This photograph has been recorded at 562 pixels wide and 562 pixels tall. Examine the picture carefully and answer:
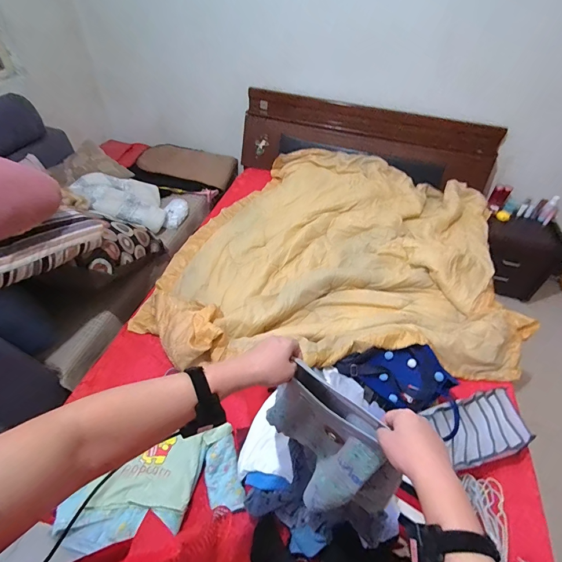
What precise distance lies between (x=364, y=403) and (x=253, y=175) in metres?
1.728

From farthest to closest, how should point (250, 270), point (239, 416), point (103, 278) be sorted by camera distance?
point (250, 270)
point (103, 278)
point (239, 416)

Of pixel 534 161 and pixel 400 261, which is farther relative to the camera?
pixel 534 161

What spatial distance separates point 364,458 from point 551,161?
2.319m

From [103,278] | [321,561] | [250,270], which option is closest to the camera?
[321,561]

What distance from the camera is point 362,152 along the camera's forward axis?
7.100ft

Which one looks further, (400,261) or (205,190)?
(205,190)

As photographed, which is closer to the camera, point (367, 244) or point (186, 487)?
point (186, 487)

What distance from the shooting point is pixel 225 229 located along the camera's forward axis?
5.996 ft

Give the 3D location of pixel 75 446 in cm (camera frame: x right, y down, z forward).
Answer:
(-21.7, 17.5, 35.8)

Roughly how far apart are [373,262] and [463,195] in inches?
34.38

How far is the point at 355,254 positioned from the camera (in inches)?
69.42

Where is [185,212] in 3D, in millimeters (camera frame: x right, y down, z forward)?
(-577, -410, 2042)

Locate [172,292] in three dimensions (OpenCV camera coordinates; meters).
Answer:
(-0.464, 0.048, 1.449)

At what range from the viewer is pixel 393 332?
123.6cm

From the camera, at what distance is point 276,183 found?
86.97 inches

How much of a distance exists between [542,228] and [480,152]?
2.101ft

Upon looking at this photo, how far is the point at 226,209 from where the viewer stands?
6.514 ft

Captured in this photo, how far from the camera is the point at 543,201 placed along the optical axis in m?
2.119

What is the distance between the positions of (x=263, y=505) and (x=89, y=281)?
1.043m

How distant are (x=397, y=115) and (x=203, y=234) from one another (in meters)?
1.443

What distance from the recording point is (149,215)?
192.9 cm

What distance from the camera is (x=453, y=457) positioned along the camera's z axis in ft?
3.384
